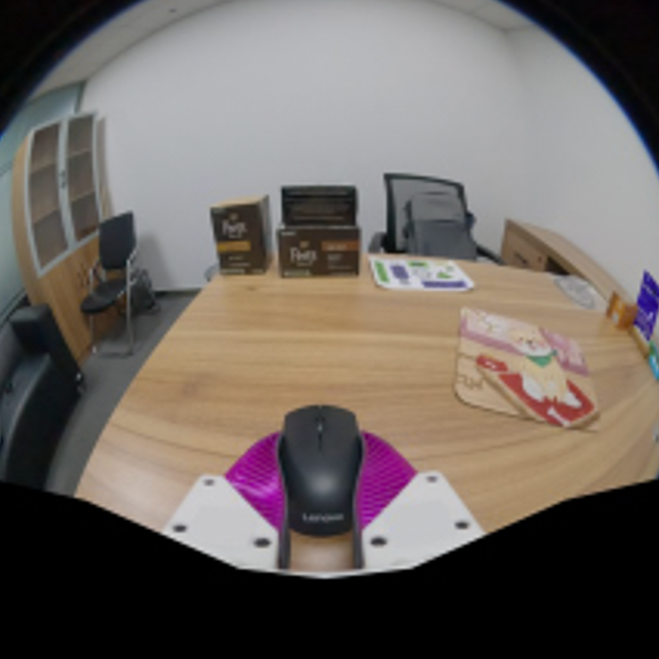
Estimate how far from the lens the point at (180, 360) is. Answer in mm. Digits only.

321

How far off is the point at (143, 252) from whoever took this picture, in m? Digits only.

1.714

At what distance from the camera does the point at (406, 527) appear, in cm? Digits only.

6.6

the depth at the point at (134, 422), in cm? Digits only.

23.5

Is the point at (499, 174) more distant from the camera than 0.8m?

Yep

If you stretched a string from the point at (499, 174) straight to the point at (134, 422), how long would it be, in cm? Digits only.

204.7

